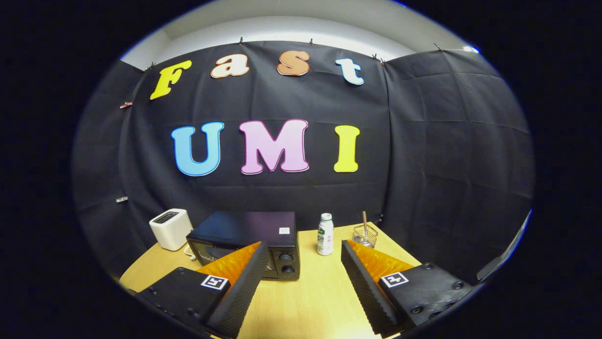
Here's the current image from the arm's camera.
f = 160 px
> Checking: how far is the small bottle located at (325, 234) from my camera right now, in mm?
493 millimeters.
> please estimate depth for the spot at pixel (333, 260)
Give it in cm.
46.3 centimeters.
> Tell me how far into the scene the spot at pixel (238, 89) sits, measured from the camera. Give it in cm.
79.0 centimeters.
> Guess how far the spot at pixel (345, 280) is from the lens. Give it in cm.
35.5 centimeters.
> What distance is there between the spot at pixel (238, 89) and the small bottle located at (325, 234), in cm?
96.4 centimeters.
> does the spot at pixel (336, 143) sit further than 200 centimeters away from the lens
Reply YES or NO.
NO.
